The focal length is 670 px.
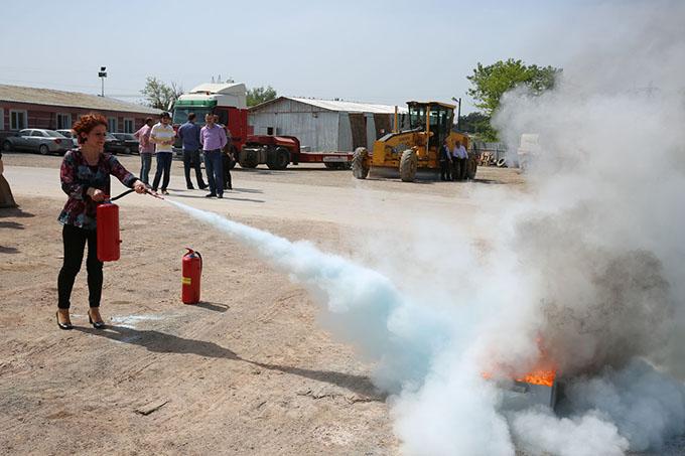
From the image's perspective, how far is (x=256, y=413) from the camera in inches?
178

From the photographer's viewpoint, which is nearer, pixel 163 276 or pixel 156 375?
pixel 156 375

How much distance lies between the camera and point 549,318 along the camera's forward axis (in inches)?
183

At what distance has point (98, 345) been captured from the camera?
18.6ft

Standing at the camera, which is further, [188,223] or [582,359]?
[188,223]

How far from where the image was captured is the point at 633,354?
495 centimetres

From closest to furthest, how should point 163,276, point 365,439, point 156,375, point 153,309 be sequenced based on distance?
point 365,439 → point 156,375 → point 153,309 → point 163,276

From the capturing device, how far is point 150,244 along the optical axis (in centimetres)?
988

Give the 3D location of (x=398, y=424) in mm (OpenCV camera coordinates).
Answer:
(362, 1271, 4344)

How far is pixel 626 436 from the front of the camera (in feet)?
13.9

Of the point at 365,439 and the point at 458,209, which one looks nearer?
the point at 365,439

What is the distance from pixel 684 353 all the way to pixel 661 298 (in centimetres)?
82

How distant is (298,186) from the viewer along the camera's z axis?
67.2 feet

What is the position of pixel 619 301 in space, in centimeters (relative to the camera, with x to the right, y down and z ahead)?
(191, 51, 462)

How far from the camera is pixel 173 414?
4.47 m

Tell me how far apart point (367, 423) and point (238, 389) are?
1.05 meters

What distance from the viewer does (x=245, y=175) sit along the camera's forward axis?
24766mm

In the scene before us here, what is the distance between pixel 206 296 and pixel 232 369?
2209mm

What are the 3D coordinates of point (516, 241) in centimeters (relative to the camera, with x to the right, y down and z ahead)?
(129, 10, 497)

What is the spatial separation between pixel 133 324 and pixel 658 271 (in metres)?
4.50

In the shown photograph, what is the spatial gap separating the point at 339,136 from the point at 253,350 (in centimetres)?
3983

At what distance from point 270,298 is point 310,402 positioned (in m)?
2.75

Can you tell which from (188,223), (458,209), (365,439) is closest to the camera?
(365,439)
